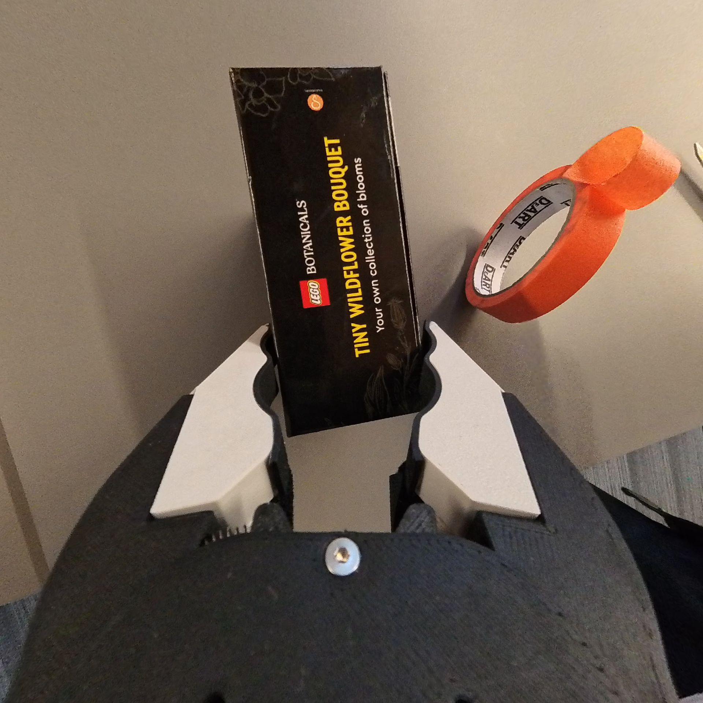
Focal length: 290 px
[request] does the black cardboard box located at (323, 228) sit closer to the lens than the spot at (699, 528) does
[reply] Yep
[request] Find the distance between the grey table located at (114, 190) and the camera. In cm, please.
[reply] 19.5 cm
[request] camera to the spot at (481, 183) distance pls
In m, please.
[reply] 0.242 m
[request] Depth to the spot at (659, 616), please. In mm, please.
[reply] 207 mm
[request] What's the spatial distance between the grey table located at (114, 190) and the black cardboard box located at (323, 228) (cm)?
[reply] 18.2 cm
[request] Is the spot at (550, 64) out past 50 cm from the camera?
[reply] Nope
